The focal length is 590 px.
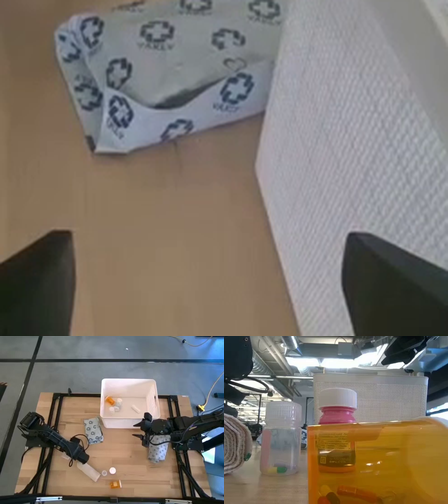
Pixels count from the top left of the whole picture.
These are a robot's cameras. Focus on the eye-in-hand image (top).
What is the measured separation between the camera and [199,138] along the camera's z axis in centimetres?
40.2

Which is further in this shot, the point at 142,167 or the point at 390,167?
the point at 142,167

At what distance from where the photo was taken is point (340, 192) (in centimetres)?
25.8

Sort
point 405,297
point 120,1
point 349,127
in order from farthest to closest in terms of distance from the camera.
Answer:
point 120,1 > point 349,127 > point 405,297

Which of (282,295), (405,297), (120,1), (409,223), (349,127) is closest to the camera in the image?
(405,297)

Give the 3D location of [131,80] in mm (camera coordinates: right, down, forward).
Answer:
(-60, -56, 367)

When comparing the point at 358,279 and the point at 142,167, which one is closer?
the point at 358,279

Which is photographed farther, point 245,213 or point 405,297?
point 245,213

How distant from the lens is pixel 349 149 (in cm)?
24.6

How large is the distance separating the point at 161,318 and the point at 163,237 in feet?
0.17

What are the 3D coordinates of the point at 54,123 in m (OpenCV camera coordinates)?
(-0.116, -0.030, 0.388)

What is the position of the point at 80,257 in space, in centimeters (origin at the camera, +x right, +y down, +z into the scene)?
(-8.5, 5.3, 33.7)

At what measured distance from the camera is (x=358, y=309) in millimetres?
101

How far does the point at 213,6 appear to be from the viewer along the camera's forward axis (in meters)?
0.42

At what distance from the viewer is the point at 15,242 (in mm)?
334

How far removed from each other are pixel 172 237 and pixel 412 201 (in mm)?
185

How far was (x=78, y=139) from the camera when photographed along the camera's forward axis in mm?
384

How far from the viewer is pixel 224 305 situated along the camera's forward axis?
0.34 meters

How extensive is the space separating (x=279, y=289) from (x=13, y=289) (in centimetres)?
28.6

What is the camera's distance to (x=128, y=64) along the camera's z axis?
1.226 feet

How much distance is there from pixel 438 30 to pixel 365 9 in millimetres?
48

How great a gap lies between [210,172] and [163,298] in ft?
0.31

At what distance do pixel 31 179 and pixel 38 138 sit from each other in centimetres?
3.3
